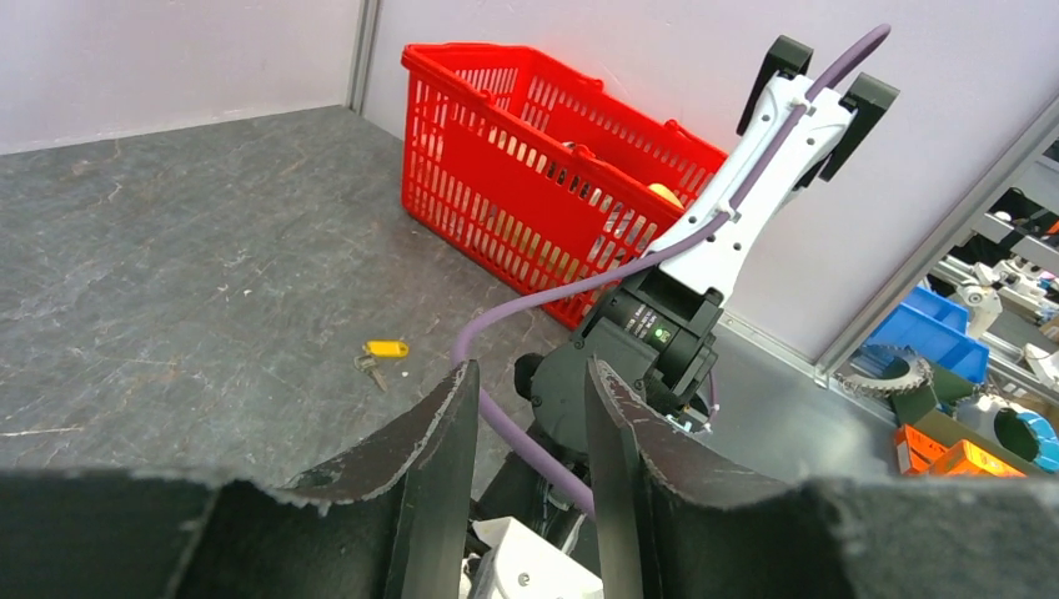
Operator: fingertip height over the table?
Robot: 349mm
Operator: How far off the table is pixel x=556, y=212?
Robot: 154mm
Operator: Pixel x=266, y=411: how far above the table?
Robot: 0mm
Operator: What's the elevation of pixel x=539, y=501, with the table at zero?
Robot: 183mm
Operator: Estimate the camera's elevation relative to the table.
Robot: 448mm
